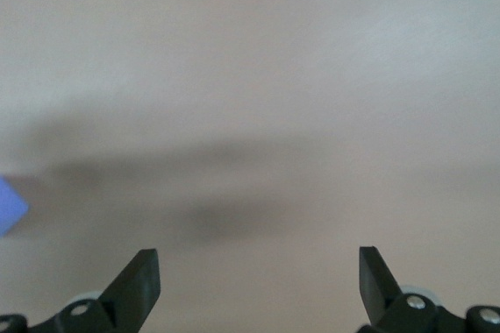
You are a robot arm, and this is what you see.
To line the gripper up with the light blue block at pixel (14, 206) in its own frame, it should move 31.3 cm left and 6.3 cm down.
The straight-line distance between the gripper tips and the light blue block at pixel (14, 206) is 40.1 cm.
